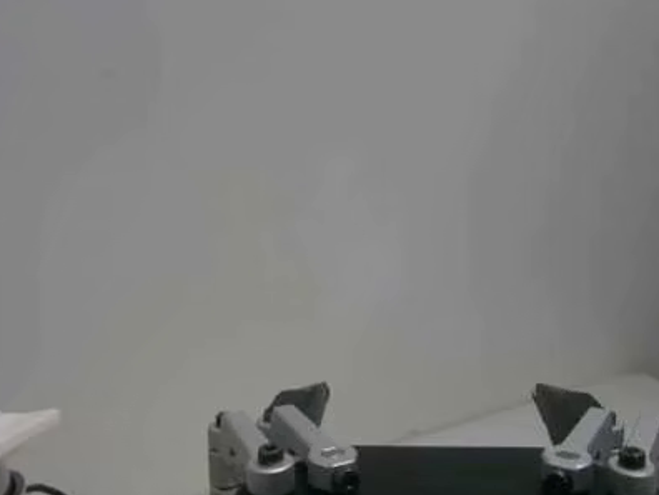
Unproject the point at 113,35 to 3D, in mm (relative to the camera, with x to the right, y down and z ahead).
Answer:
(-220, -219, 609)

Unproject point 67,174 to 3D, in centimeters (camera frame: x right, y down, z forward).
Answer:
(-26.9, -7.5, 61.2)

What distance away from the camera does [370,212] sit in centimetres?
62.1

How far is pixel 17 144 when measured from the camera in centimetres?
61.0

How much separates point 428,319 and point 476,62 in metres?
0.304

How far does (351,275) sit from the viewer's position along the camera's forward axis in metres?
0.621

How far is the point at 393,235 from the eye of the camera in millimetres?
623

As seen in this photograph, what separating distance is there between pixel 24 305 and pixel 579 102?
66.3cm

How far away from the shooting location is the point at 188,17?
0.611 metres

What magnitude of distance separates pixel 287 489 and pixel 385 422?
511 millimetres

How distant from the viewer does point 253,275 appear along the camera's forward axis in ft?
2.011

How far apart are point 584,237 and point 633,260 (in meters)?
0.074

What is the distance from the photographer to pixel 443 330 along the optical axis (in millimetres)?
629

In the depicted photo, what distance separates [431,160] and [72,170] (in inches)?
15.13

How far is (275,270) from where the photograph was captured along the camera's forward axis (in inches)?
24.15

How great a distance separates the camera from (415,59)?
620mm

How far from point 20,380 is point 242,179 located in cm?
31.3

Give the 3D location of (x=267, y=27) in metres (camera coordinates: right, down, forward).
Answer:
(-0.065, -0.238, 0.613)
